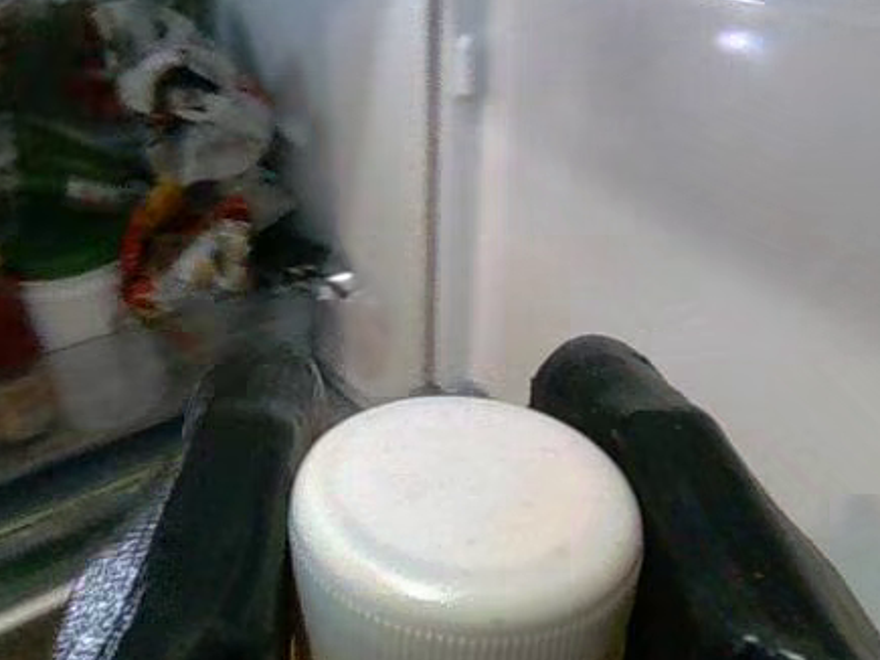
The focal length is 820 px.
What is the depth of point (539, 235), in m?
0.443
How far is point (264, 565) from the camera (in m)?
0.061
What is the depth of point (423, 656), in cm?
5.9
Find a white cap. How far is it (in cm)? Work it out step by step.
Pixel: (468, 533)
Edges: (294, 562), (629, 608)
Size in the image = √((629 − 294)² + (608 − 562)²) = 338 px
Actual size ≈ 2.6 cm
Distance = focal length × actual size / size in the image = 820 × 2.6 / 338 = 6.3 cm
